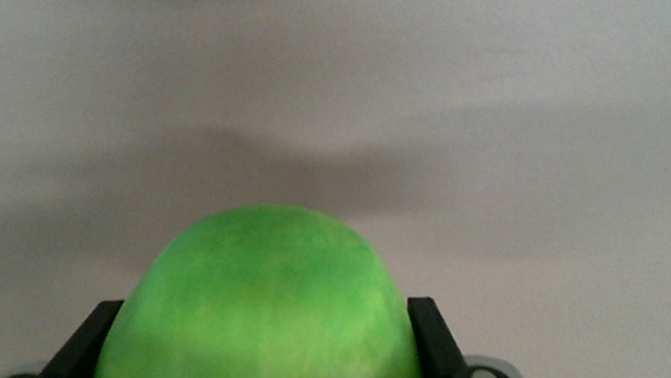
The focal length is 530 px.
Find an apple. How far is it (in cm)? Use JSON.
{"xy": [264, 329], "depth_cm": 10.8}
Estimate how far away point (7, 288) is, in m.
0.269
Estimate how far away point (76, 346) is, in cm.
12.4
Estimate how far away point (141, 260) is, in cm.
25.9
